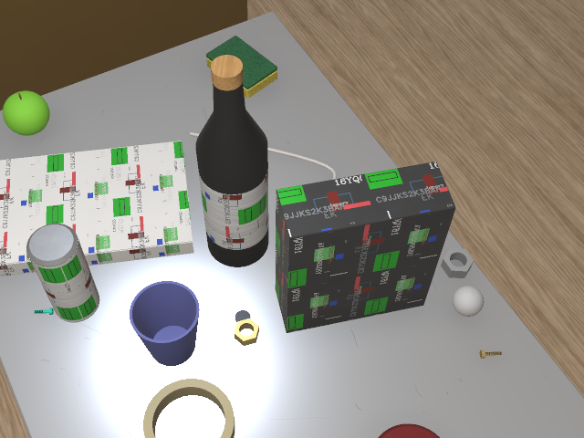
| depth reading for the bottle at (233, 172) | 0.81 m. |
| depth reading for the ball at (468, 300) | 0.91 m. |
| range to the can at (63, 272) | 0.83 m. |
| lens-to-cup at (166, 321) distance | 0.91 m. |
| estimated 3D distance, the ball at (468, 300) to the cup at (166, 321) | 0.35 m. |
